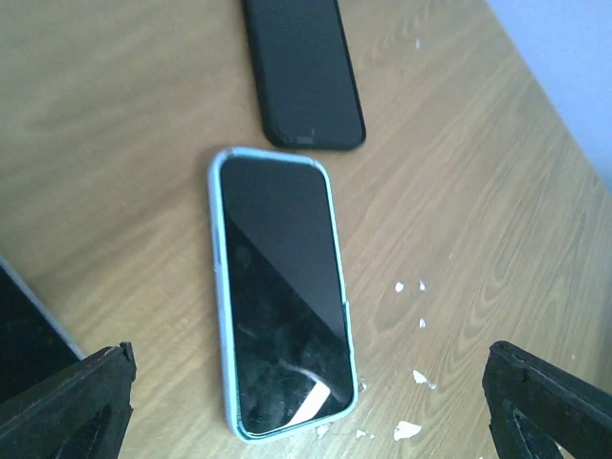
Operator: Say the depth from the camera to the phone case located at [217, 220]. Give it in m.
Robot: 0.193 m
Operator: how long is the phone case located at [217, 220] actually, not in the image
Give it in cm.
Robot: 15.2 cm
